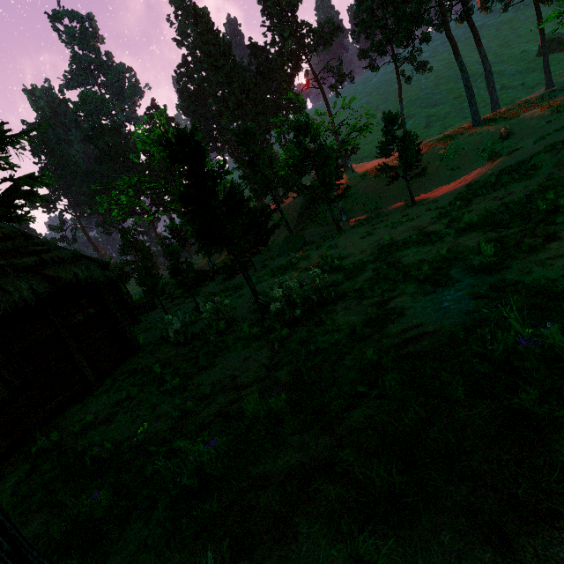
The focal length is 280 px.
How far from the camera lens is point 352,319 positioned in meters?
6.15

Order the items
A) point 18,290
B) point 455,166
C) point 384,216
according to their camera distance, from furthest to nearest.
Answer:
point 455,166, point 384,216, point 18,290

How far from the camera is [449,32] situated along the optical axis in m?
24.5

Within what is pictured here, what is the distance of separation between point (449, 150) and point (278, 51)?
31420 millimetres

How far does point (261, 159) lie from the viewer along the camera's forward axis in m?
31.0

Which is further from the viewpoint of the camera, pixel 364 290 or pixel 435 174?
pixel 435 174

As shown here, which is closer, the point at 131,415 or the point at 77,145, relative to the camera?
the point at 131,415

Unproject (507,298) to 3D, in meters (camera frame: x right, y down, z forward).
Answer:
(3.51, 0.25, 4.39)

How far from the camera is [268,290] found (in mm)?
8336

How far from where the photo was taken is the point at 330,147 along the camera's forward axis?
69.8 ft

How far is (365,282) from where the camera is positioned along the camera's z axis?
25.9ft

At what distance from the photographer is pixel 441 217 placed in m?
11.5

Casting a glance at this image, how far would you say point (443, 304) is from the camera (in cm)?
504

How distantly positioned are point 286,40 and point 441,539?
5632 cm

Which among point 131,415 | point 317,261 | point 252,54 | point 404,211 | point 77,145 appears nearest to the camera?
point 131,415

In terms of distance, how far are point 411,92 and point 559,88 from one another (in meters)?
44.7

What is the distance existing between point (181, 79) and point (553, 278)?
6438 cm

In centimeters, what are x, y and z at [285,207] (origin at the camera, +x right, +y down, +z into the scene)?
(46, -1111, 4206)

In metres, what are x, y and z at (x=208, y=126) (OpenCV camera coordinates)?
(-13.50, -28.54, 51.75)

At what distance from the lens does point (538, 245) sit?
568cm

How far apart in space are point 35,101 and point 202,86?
55.1m

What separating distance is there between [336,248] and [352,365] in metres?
12.3

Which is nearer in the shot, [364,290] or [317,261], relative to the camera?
[364,290]
